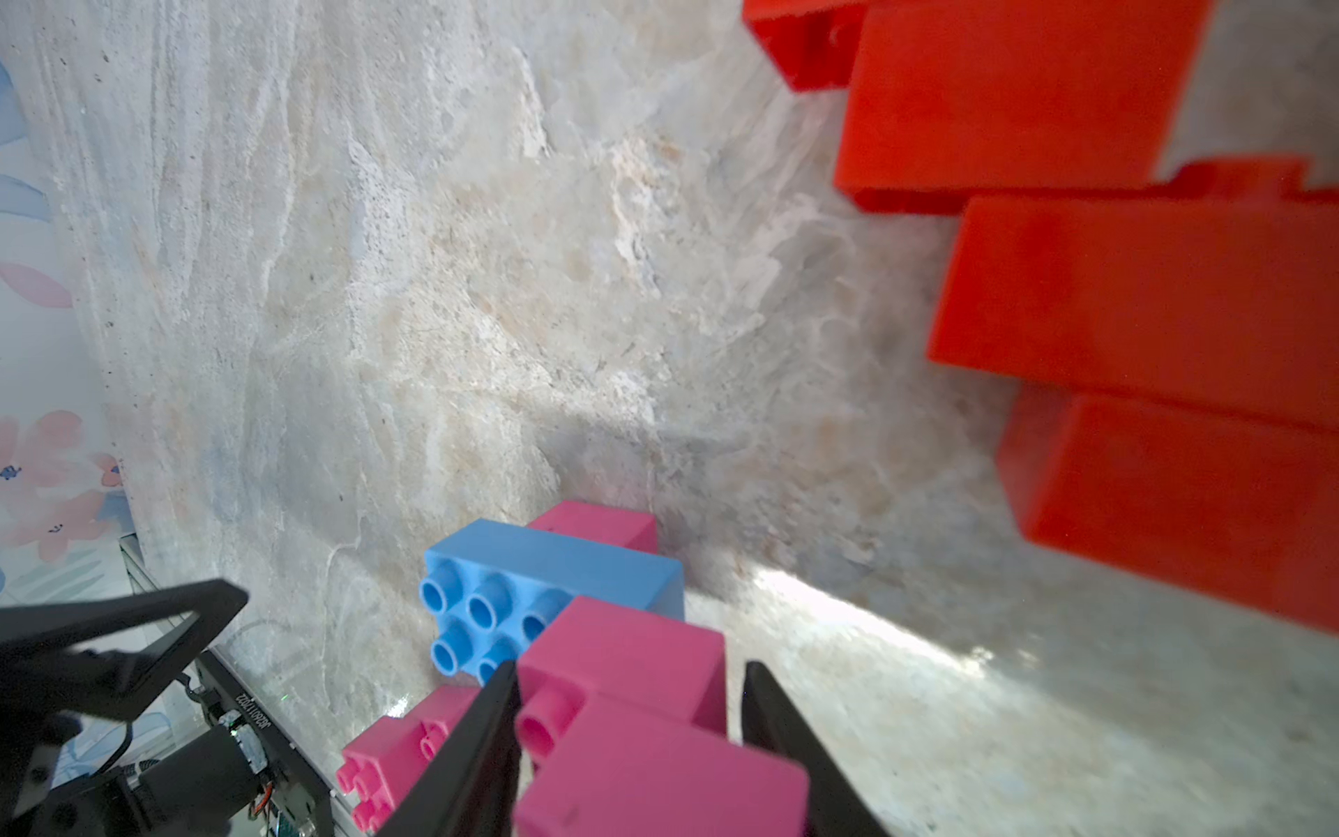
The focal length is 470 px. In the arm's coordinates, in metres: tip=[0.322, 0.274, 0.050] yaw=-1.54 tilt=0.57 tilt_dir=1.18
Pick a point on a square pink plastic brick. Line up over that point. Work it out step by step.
Square pink plastic brick: at (616, 527)
Going straight down, the gripper lands at: (713, 593)
Gap right in the image ≈ -0.025 m
Gap up in the image ≈ 0.016 m
Image right, in the arm's axes = (cos(yaw), sin(yaw)) = (cos(-1.54), sin(-1.54)) = (0.031, -1.000)
Image up, in the arm's axes = (-sin(yaw), cos(yaw)) = (1.000, 0.031)
Move = gap right * image right + gap up * image up = -0.025 * (0.031, -1.000) + 0.016 * (1.000, 0.031) = (0.015, 0.025) m
New position = tip + move = (0.322, 0.274) + (0.015, 0.025) = (0.337, 0.299) m
Distance to move = sqrt(0.015^2 + 0.025^2) = 0.029 m
Already lined up (within 0.02 m)? 0.029 >= 0.02, so no
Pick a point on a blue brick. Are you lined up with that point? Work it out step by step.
Blue brick: at (509, 573)
Going straight down, the gripper lands at: (713, 593)
Gap right in the image ≈ -0.035 m
Gap up in the image ≈ 0.014 m
Image right, in the arm's axes = (cos(yaw), sin(yaw)) = (cos(-1.54), sin(-1.54)) = (0.031, -1.000)
Image up, in the arm's axes = (-sin(yaw), cos(yaw)) = (1.000, 0.031)
Move = gap right * image right + gap up * image up = -0.035 * (0.031, -1.000) + 0.014 * (1.000, 0.031) = (0.013, 0.035) m
New position = tip + move = (0.322, 0.274) + (0.013, 0.035) = (0.335, 0.309) m
Distance to move = sqrt(0.013^2 + 0.035^2) = 0.037 m
Lined up (within 0.02 m)? 0.037 >= 0.02, so no
